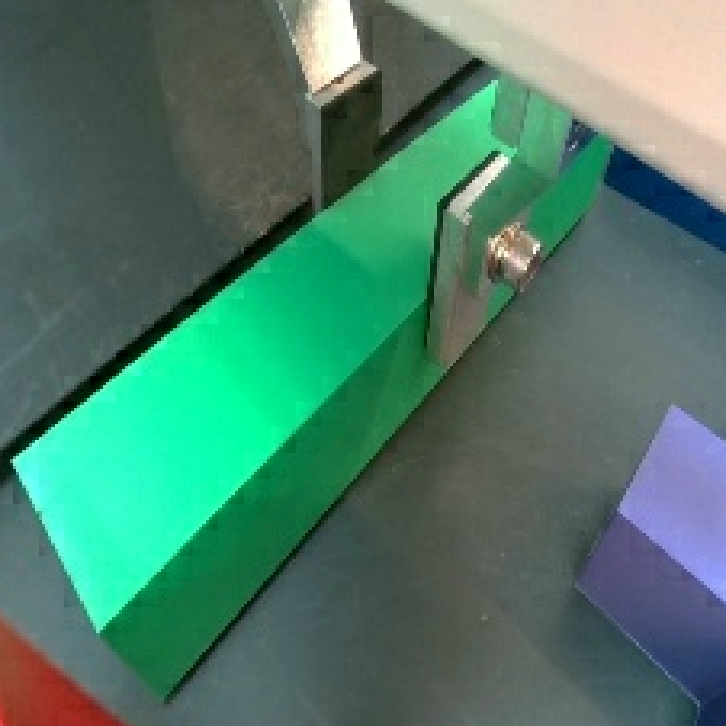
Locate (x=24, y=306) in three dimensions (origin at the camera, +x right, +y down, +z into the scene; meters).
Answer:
(-0.099, -0.012, 0.145)

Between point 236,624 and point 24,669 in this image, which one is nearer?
point 24,669

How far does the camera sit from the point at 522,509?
0.141 m

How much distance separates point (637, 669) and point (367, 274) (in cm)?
10.2

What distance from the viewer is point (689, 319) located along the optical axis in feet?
0.583

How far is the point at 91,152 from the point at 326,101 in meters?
0.077

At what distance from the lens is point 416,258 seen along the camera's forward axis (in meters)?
0.147

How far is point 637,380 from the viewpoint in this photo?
164mm

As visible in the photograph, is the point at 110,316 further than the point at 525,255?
Yes

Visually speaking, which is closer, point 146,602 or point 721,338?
point 146,602

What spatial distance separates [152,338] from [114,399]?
0.178 feet

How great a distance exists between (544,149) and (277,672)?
111 millimetres

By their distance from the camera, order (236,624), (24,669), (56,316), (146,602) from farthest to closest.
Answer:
(56,316), (236,624), (146,602), (24,669)

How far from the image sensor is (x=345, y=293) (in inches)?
5.49

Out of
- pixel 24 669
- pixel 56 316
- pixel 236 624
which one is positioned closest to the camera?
pixel 24 669

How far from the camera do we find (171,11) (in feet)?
0.572

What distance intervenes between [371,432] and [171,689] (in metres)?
0.072

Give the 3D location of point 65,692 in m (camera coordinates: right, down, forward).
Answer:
(-0.050, 0.041, 0.082)

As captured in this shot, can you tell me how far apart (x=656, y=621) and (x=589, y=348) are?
7.6 cm

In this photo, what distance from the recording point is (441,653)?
0.399 feet

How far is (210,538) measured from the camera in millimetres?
109

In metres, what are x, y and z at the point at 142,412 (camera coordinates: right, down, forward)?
(-0.052, 0.009, 0.118)

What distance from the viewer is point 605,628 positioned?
124mm
